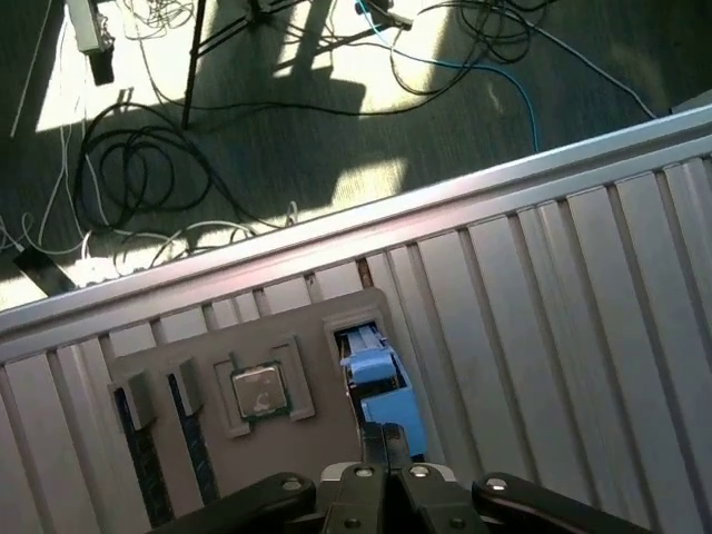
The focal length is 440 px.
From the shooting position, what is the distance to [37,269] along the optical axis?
1.150 metres

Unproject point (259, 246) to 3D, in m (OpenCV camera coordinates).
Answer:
(-0.071, -0.020, 0.325)

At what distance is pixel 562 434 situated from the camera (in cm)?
33.2

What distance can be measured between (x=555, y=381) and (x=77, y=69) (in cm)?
135.6

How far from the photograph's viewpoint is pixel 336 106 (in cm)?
116.5

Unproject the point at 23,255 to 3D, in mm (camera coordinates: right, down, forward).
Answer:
(-878, -47, 1150)

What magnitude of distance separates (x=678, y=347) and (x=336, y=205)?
2.990 feet

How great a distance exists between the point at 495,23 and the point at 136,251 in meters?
1.132

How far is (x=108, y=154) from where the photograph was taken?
115.3cm

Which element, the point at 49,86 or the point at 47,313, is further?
the point at 49,86

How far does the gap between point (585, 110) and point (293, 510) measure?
1.349 metres

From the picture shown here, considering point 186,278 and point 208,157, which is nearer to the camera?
point 186,278

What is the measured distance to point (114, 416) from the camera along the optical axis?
32.3cm

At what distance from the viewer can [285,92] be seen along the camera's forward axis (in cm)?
115.9

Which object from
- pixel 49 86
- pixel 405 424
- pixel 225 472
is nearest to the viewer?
pixel 405 424

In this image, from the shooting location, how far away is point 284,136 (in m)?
1.159

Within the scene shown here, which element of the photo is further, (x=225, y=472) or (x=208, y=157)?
(x=208, y=157)

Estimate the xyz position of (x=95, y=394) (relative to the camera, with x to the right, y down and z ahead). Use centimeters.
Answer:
(-19.3, 9.0, 32.3)

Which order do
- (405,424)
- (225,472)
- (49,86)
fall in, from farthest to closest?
(49,86), (225,472), (405,424)

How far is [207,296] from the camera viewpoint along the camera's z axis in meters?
0.326

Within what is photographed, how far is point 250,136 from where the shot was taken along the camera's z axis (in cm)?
115.5

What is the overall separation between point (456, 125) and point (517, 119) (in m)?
0.167

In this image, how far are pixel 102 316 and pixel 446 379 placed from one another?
260mm
